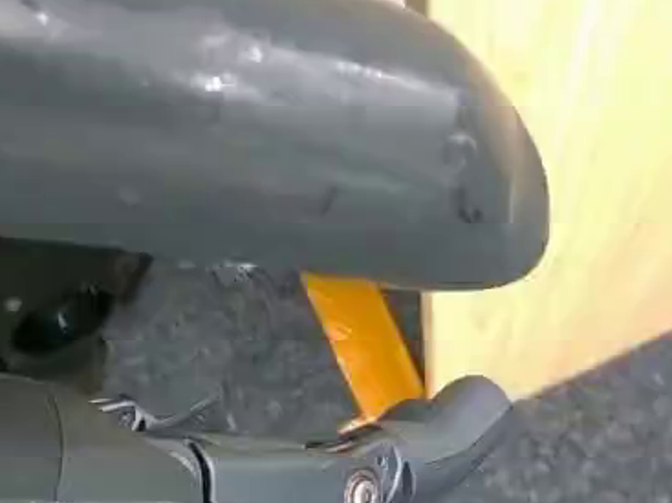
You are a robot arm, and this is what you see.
How far away does pixel (643, 342) sit from the point where this was shot? No need to be exact. 0.63 meters.
Could you estimate how far pixel (359, 377) is from the camera? No need to be exact. 0.64 meters.
i need the depth for pixel (127, 321)
No need to be exact. 0.67 meters.
What is the Euclidean distance between pixel (506, 363) and pixel (574, 70)? No need to be exact. 0.30 meters.
